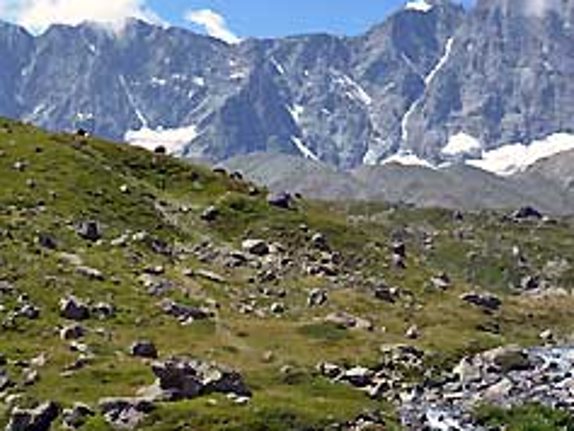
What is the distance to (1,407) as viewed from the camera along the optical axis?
76.9 m

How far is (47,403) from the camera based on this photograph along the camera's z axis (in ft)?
245

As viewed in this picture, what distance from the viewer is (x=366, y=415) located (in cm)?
7887

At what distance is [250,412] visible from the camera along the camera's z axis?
78034 millimetres

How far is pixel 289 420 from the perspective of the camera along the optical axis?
253ft
